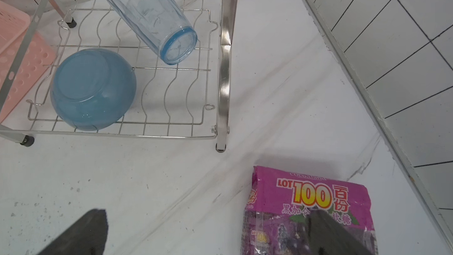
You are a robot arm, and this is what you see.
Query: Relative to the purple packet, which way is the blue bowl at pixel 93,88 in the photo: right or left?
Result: Left.
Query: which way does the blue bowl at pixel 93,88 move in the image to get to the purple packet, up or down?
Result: Down.
